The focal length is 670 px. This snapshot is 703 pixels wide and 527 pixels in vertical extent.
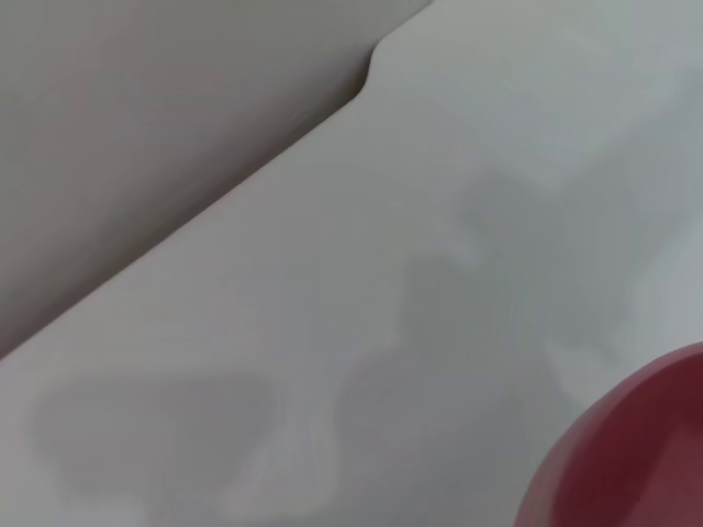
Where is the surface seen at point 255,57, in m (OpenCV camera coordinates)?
(-0.048, -0.114, 0.365)

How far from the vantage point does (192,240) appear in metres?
0.36

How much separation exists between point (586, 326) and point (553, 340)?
0.068ft

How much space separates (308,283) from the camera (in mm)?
353

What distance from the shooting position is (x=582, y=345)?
34.3cm

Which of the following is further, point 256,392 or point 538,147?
point 538,147

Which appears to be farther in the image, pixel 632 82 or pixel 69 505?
pixel 632 82

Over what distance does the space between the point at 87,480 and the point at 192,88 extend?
0.19 metres

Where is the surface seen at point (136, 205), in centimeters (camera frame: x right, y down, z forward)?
(-11.3, -3.3, 36.6)

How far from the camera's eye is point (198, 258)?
0.36 m

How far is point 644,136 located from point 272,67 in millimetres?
236

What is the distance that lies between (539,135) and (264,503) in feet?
0.90

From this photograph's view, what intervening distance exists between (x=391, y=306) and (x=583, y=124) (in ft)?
0.61

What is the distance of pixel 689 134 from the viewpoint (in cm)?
43.2

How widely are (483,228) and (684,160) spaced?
14.5cm

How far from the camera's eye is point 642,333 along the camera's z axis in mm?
349

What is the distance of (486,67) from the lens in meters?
0.45

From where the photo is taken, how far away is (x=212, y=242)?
1.192 feet

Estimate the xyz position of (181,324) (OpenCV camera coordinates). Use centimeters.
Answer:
(-8.1, 2.9, 33.6)

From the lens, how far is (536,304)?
1.162 feet
